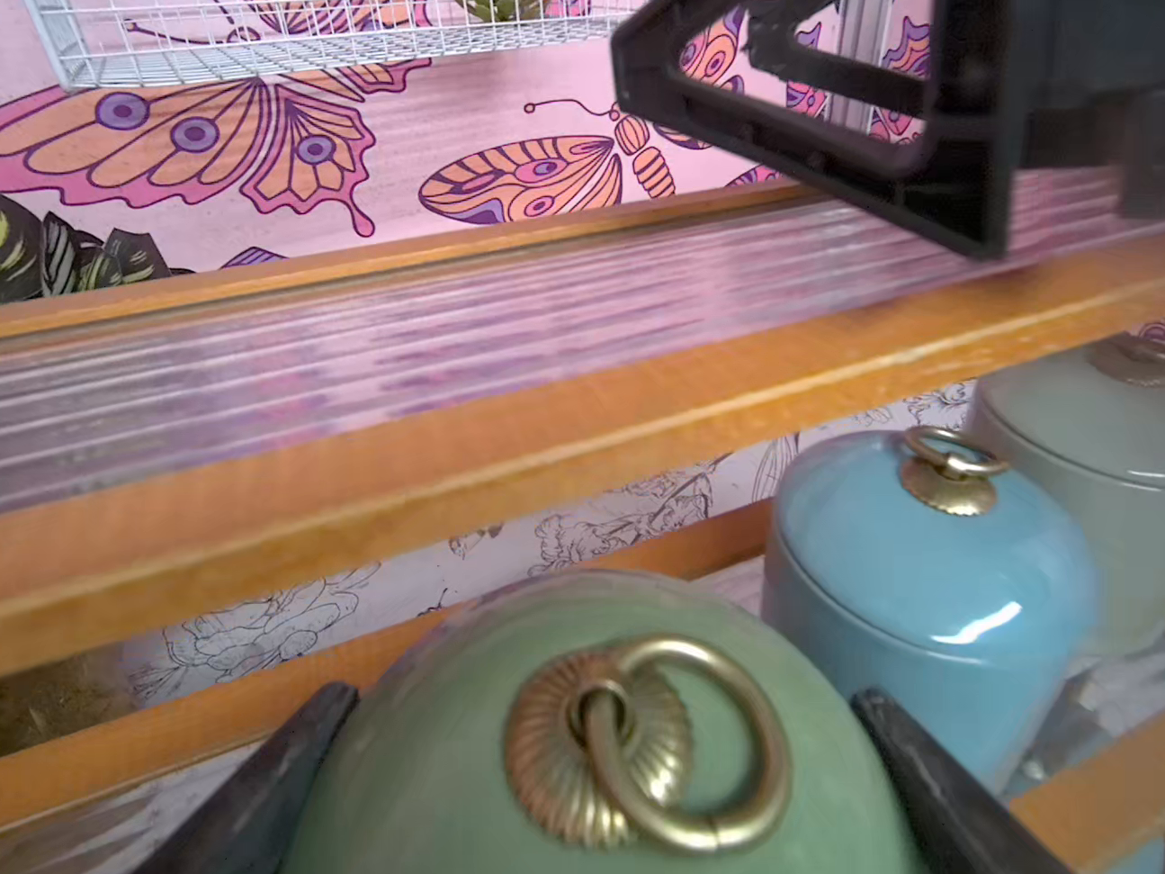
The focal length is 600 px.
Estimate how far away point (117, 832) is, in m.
0.18
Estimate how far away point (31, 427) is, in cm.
10.1
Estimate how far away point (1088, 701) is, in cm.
19.9
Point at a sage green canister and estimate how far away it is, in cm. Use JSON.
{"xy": [424, 802], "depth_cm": 6.6}
